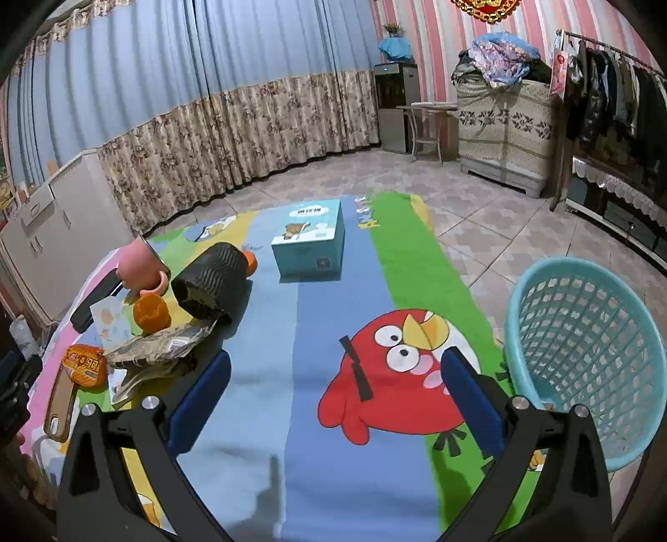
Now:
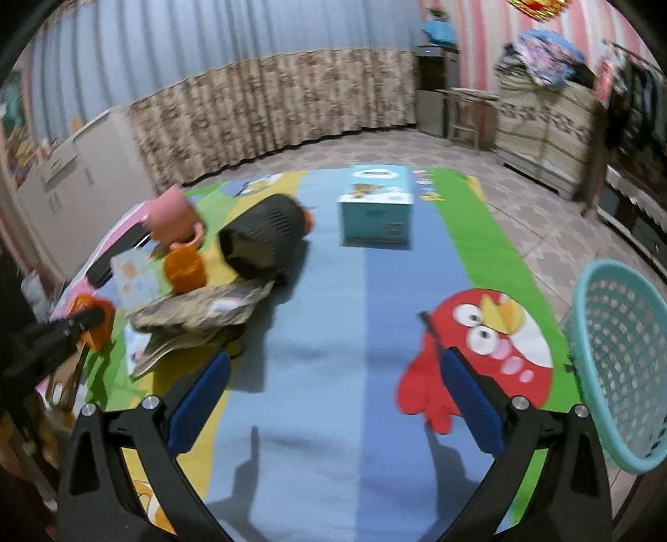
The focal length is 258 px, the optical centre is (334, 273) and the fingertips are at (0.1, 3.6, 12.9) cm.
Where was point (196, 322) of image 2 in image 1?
[154, 357]
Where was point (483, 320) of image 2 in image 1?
[404, 339]
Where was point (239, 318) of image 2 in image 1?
[184, 352]
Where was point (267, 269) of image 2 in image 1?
[215, 310]
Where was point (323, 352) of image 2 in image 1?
[258, 378]
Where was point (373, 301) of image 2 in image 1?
[300, 331]
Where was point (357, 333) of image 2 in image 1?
[286, 360]
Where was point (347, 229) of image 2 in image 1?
[281, 267]
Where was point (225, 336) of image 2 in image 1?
[182, 367]
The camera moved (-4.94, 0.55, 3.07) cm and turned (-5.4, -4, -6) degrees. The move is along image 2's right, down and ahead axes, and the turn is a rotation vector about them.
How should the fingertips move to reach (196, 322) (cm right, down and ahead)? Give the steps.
In image 1: (154, 357)
Lens distortion: too large to triangulate
Depth by eye ~ 14.1 cm
Right of the camera ~ -8.6 cm
Down from the camera ~ 3.0 cm
Offset = (right, down, depth) - fingertips = (-8.6, 3.0, 14.1) - (0.1, 3.6, 12.9) = (-8.7, -0.6, 1.2) cm
Would closing now pinch that exact spot? no
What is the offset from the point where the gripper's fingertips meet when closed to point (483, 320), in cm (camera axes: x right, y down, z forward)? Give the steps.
In image 1: (404, 339)
Lens distortion: too large to triangulate
Depth by eye ~ 17.6 cm
Right of the camera ~ 11.7 cm
Down from the camera ~ 3.7 cm
Offset = (right, down, depth) - fingertips = (11.7, 3.7, 17.6) - (0.1, 3.6, 12.9) = (11.6, 0.1, 4.7) cm
Would closing now pinch that exact spot? no
